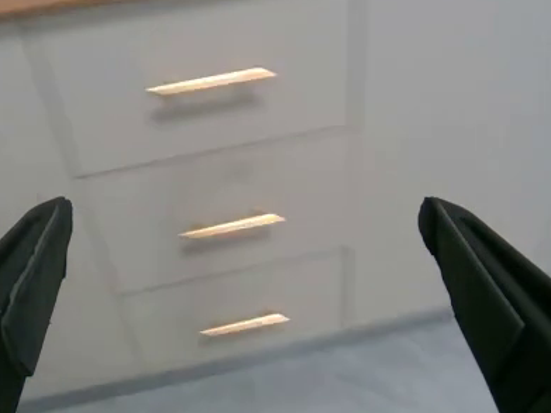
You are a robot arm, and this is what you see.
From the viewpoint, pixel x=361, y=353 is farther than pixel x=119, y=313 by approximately 0.229 m.
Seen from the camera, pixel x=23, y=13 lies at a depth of 0.487 m.
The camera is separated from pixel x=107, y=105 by 0.581 m.
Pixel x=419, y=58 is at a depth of 0.683 m.
